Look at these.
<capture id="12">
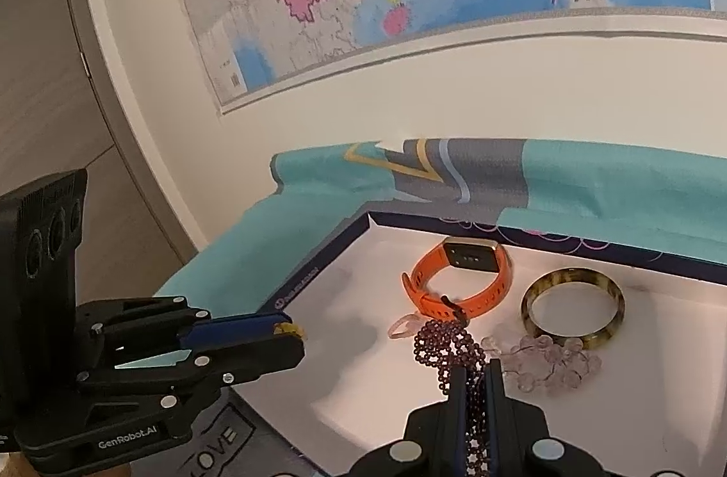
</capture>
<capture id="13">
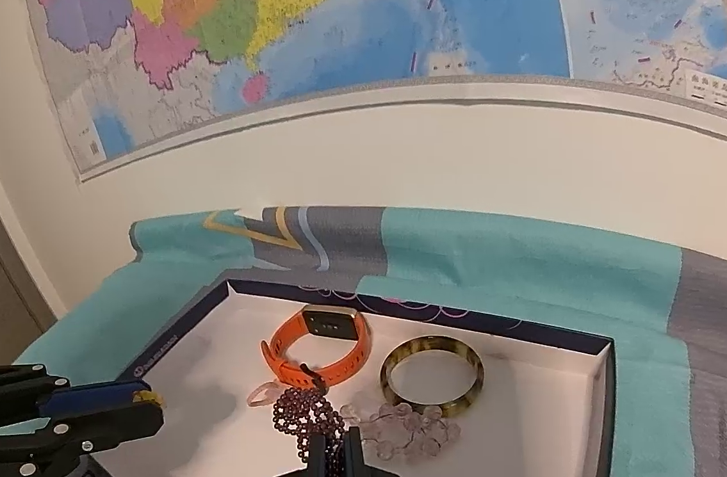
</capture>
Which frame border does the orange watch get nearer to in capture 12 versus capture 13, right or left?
Right.

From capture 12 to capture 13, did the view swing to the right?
Yes.

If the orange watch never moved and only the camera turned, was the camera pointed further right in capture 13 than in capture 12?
Yes.

